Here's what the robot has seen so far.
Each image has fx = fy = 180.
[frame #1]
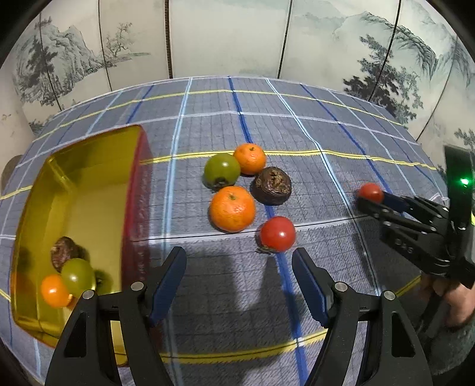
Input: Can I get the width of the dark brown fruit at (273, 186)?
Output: Roughly 4.1 cm.
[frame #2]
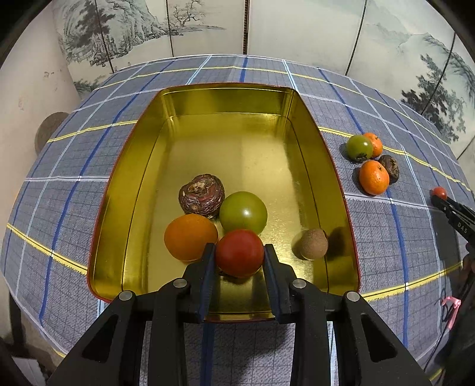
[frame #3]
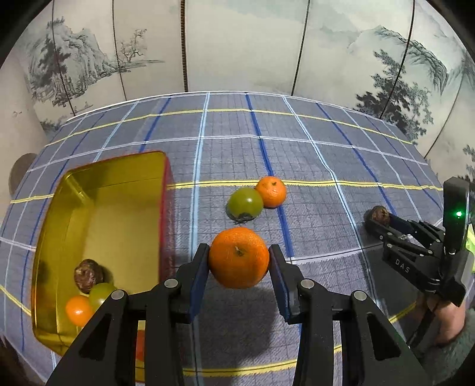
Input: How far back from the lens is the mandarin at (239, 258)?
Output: The camera is 9.9 cm from the mandarin at (239, 258).
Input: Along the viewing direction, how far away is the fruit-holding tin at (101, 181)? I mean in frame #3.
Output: Roughly 21.0 cm.
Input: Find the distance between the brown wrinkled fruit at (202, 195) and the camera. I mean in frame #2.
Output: It's 13.9 cm away.
